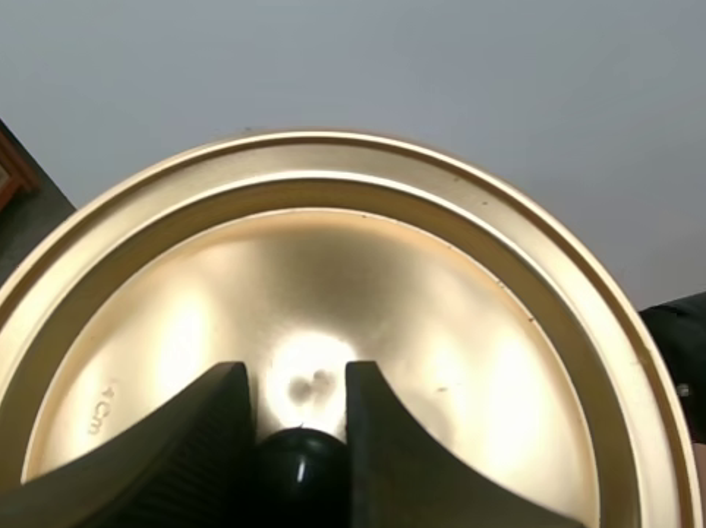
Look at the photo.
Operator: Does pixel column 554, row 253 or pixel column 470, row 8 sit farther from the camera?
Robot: Pixel column 470, row 8
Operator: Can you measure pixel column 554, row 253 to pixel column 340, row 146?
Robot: 60mm
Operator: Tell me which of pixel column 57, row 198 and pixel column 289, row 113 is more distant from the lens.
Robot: Pixel column 57, row 198
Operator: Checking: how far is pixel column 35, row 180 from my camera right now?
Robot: 2500mm
